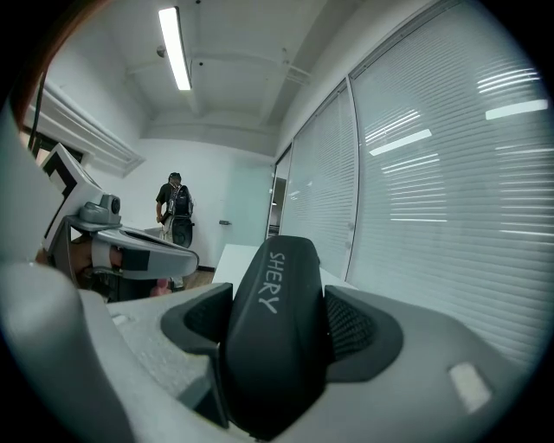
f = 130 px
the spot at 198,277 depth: 206 centimeters.
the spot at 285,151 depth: 210 centimeters.
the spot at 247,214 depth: 255 centimeters.
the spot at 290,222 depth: 145 centimeters.
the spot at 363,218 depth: 58 centimeters.
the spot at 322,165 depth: 100 centimeters.
